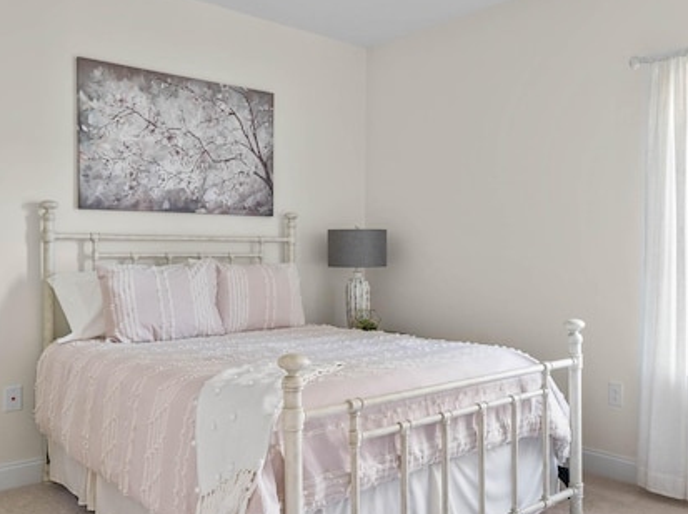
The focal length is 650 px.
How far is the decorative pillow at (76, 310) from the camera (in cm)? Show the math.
Endpoints: (70, 271), (84, 339)
Physical size ≈ 33.9 cm
Size in pixels = √((84 - 70)² + (339 - 271)²) = 69 px
Distance = focal length × physical size / size in pixels = 650 × 33.9 / 69 = 319.3 cm
